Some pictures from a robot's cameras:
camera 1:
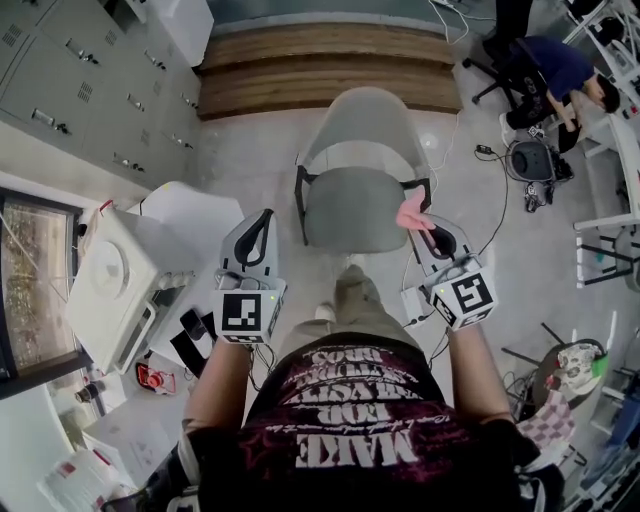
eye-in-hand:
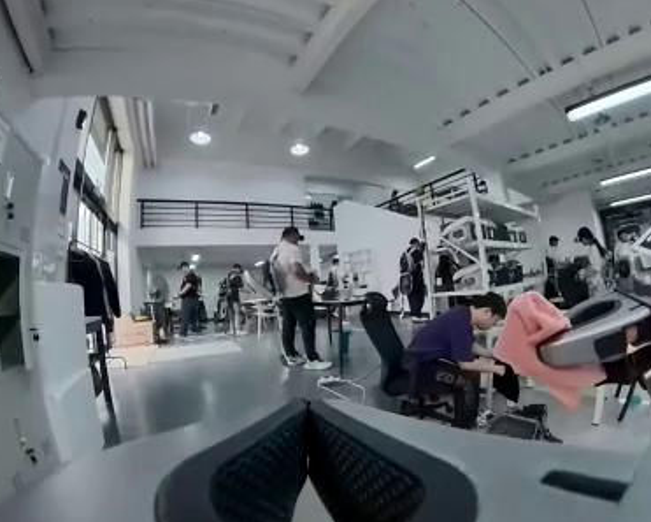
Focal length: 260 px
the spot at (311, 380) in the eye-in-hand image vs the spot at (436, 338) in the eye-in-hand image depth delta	2.3 ft
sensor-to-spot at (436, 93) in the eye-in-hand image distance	7.3 ft
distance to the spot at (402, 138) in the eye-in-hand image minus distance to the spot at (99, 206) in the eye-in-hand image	-2.0 ft
